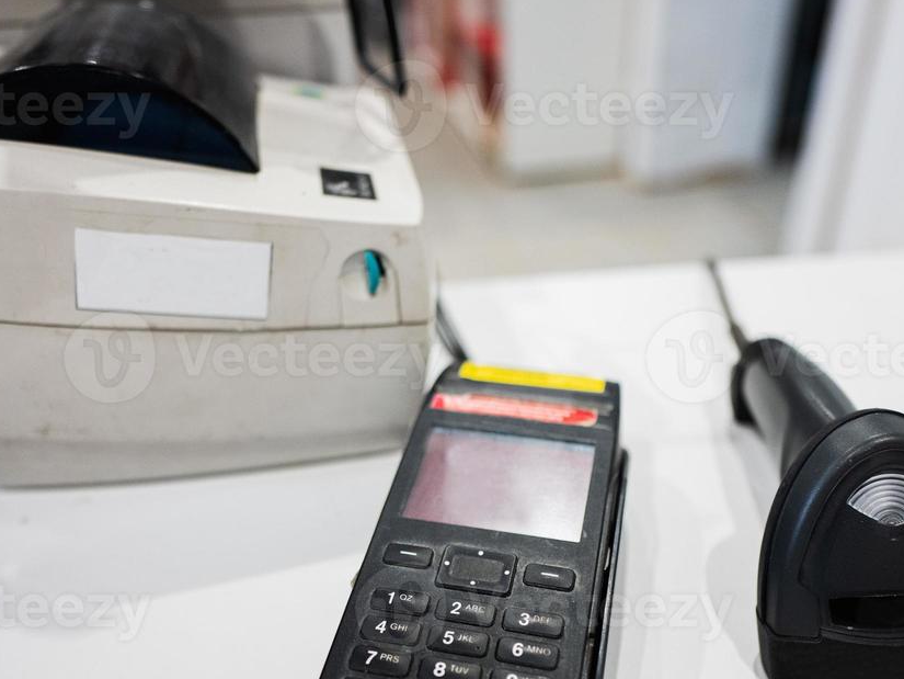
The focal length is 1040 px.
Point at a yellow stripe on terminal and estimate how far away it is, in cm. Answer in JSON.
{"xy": [530, 378], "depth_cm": 38.8}
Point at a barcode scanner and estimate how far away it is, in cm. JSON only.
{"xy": [853, 536], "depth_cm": 30.0}
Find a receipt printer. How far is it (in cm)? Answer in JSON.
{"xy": [133, 256], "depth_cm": 35.3}
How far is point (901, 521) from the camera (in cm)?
29.8
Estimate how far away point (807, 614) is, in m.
0.310
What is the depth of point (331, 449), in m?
0.416
